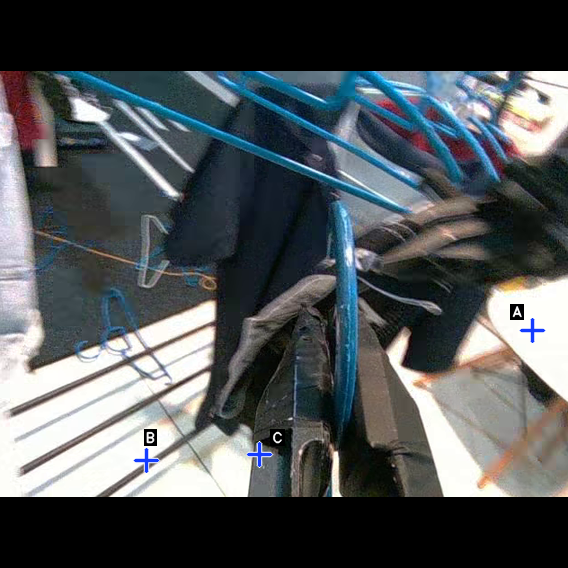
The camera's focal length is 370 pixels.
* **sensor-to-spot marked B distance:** 769 millimeters.
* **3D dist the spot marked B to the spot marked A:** 956 millimeters.
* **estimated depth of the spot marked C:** 67 millimeters.
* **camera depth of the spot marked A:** 908 millimeters.
